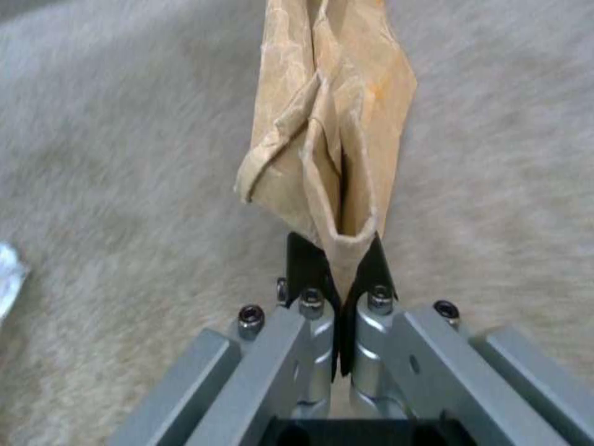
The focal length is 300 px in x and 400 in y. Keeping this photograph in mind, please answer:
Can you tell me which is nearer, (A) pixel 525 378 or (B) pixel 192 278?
(A) pixel 525 378

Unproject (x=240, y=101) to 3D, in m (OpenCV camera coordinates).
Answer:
(-0.045, -0.070, 0.233)

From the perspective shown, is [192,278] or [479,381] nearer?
[479,381]

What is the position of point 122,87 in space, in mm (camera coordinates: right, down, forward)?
(-150, -87, 256)

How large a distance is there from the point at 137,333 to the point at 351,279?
0.127m

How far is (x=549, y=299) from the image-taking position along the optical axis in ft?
0.428

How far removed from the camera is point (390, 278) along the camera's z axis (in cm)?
10.6

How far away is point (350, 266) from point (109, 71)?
273 millimetres

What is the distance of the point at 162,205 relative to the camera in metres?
0.201

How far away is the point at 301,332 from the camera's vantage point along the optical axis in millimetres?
80

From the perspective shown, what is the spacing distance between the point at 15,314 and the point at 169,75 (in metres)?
0.166

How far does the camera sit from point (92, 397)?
153mm

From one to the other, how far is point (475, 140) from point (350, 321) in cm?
12.3

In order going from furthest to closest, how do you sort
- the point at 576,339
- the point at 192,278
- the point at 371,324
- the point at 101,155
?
the point at 101,155
the point at 192,278
the point at 576,339
the point at 371,324

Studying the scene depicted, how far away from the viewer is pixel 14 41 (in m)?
0.298

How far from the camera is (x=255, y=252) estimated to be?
17.1 cm

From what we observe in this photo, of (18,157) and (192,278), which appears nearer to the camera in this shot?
(192,278)

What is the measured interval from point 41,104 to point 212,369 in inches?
11.56

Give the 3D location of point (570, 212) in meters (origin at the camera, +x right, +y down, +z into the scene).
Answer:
(0.132, -0.004, 0.146)

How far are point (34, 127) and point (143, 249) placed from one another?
0.498 feet

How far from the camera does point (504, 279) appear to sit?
0.447ft

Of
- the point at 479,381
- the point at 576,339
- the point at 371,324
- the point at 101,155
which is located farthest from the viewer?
the point at 101,155

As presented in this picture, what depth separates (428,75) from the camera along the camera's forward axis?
0.642 feet
